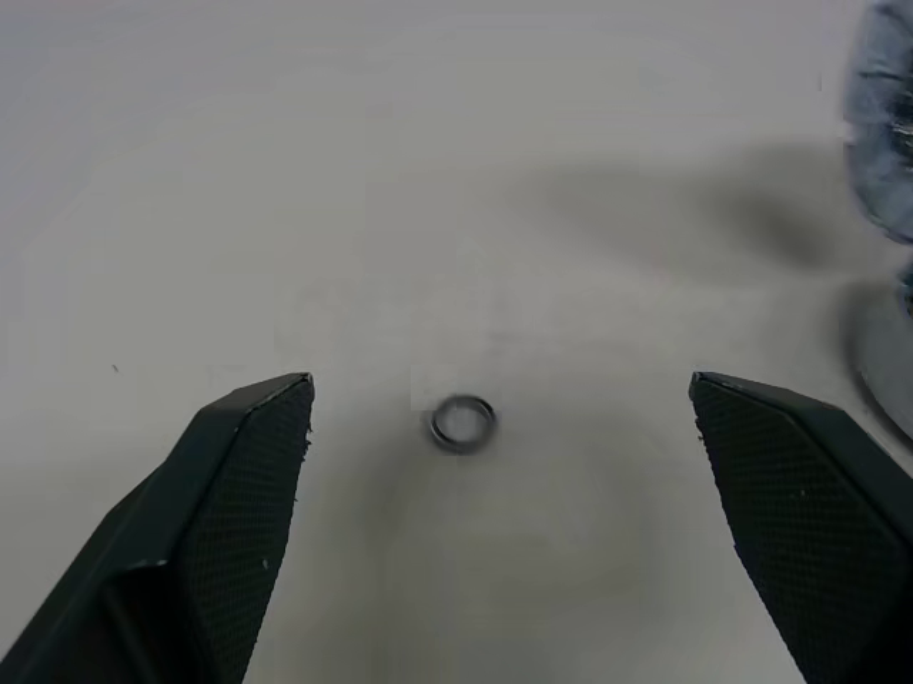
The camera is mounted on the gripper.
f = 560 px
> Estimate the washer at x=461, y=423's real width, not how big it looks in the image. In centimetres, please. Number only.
2.1
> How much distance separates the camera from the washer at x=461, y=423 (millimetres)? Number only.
169
